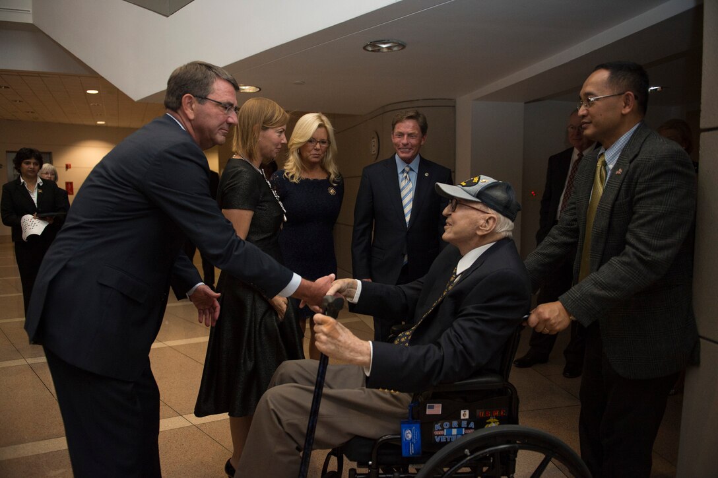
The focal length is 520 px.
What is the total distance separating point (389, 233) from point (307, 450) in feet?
5.99

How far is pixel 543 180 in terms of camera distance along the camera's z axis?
5.61 m

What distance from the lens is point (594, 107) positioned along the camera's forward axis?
189 centimetres

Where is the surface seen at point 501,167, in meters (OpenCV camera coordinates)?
(1.36, -0.69, 4.93)

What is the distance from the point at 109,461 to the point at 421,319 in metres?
1.09

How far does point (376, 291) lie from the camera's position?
200cm

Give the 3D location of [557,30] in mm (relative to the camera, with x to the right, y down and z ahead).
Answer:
(1169, -1228, 3037)

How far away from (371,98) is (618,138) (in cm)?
363

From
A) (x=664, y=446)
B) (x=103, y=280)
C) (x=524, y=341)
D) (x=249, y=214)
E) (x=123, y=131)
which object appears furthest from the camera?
(x=123, y=131)

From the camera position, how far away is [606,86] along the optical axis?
1.86 m

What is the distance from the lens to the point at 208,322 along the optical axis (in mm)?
2102

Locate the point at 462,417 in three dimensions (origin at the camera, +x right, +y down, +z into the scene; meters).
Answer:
(0.31, 0.54, 1.56)

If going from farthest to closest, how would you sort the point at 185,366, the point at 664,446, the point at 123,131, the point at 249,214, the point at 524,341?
1. the point at 123,131
2. the point at 524,341
3. the point at 185,366
4. the point at 664,446
5. the point at 249,214

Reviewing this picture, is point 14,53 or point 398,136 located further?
point 14,53

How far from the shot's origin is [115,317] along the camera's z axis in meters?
1.52

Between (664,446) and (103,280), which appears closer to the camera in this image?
(103,280)

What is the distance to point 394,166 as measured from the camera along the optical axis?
10.5ft

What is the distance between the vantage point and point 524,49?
135 inches

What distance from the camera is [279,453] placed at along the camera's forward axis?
1.55 metres

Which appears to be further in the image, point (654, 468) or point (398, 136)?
point (398, 136)

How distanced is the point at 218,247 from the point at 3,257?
1127cm

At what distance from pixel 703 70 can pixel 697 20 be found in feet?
3.84

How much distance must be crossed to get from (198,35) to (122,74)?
5.27 ft
